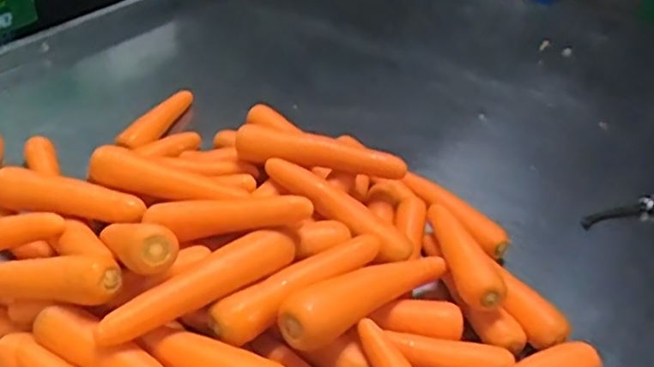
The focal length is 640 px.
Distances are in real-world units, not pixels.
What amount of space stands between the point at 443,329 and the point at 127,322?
330 millimetres

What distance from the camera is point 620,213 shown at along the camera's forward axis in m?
1.009

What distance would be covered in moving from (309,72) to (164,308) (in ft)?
3.404

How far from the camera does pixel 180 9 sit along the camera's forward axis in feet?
5.348

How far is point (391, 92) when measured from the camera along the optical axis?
4.234 feet

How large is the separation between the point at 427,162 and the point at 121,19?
86.2cm

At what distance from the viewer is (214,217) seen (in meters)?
0.692

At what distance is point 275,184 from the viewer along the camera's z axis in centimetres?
82.5

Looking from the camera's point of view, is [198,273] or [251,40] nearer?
[198,273]

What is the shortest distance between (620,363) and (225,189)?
0.494m

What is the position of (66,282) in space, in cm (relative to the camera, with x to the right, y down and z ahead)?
(-24.5, 9.3, 60.5)

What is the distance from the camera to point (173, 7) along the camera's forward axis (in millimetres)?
1615

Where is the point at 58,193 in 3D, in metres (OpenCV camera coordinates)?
(-0.322, 0.012, 0.771)

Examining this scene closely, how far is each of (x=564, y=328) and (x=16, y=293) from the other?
0.567 metres

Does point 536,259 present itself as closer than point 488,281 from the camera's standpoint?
No

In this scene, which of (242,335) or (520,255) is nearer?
(242,335)

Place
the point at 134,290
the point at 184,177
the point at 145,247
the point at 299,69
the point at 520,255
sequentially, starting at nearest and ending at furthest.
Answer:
the point at 145,247, the point at 134,290, the point at 184,177, the point at 520,255, the point at 299,69

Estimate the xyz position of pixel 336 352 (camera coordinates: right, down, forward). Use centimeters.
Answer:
(0.9, 16.6, 62.7)

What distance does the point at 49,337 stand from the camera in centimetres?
59.9

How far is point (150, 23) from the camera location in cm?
159.4

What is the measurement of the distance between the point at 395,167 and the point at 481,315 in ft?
0.870

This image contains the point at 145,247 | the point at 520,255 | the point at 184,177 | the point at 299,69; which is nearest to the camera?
the point at 145,247

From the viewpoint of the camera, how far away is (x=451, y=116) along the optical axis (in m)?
1.215
